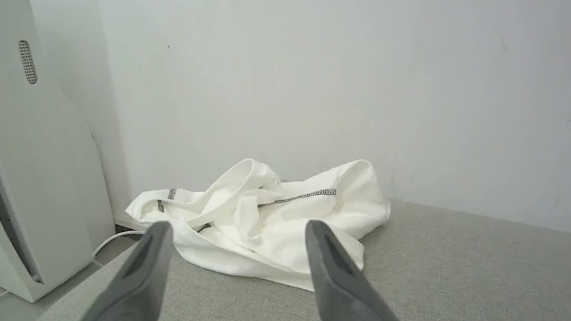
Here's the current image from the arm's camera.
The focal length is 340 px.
sensor-to-garment at (261,222) distance - 0.359 meters.
excess range of pixel (405,153) relative to pixel (450,232) - 0.244 meters.
range to pixel (518,304) - 0.304 meters.
pixel (518,304)–the garment at (261,222) distance - 0.243 meters.
pixel (294,291)/pixel (279,99) closer to camera - Pixel (294,291).
